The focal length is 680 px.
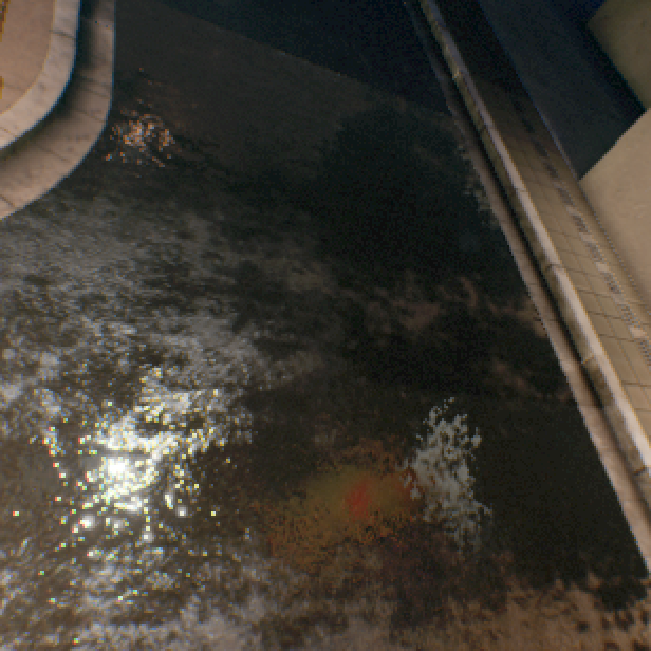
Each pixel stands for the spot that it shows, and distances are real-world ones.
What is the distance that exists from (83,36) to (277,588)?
5.59 meters

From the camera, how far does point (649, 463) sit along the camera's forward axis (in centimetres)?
678

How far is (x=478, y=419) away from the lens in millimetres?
6311

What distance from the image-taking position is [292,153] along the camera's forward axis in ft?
24.4

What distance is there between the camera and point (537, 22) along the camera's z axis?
47.9ft

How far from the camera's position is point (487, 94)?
10605 millimetres

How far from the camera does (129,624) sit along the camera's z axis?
402 cm

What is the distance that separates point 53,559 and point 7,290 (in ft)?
6.20

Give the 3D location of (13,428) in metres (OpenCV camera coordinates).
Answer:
(-1.87, 0.61, 4.37)

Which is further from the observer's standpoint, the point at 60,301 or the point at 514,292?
the point at 514,292

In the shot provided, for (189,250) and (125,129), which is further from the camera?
(125,129)

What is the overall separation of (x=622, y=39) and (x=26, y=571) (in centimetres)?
1662

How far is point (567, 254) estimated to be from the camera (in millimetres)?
8641

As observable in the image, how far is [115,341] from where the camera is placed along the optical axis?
5.04m

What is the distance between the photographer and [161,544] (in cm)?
436

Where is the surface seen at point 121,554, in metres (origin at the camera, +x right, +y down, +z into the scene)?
(-1.18, 1.34, 4.22)

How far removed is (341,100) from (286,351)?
432 centimetres

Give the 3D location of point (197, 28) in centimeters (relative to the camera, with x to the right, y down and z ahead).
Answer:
(-148, -354, 804)

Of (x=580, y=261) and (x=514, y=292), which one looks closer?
(x=514, y=292)

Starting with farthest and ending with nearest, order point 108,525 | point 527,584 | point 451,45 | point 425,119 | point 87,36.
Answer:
point 451,45 → point 425,119 → point 87,36 → point 527,584 → point 108,525

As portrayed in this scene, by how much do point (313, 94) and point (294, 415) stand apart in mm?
4721

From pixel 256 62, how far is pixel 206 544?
19.5 feet

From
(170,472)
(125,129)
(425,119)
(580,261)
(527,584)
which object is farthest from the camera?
(425,119)
